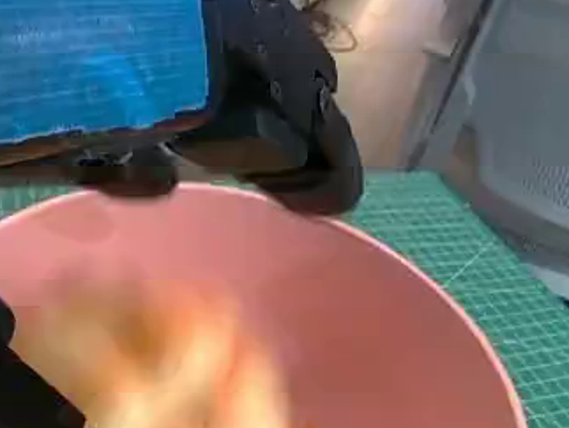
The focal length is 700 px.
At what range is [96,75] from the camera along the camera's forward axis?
68mm

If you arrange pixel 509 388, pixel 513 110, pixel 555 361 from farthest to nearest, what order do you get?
pixel 513 110, pixel 555 361, pixel 509 388

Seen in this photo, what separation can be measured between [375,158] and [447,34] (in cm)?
64.4

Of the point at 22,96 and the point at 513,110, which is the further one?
the point at 513,110

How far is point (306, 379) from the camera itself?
1.019 ft

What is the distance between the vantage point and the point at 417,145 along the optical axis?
1.105 metres

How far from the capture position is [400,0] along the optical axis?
2.660 metres

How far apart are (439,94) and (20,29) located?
1034 mm

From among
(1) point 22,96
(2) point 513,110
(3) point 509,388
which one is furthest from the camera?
(2) point 513,110

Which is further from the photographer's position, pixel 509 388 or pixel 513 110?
pixel 513 110

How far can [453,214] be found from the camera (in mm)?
514

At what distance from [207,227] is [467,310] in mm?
189

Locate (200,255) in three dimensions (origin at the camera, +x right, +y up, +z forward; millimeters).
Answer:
(-38, -19, 309)

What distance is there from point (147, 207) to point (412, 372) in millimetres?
127

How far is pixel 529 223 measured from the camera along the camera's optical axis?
3.557 feet

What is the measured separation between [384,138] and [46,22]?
5.592ft

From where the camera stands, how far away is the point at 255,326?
31.3cm

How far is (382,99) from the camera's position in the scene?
192.1 centimetres

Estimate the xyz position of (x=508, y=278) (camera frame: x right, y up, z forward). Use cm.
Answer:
(14.1, -4.1, 45.8)

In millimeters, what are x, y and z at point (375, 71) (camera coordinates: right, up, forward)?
(261, 415, 2072)

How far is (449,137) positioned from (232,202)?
0.797 m

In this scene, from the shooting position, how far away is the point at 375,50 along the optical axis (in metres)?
2.207

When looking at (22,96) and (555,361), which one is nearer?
(22,96)
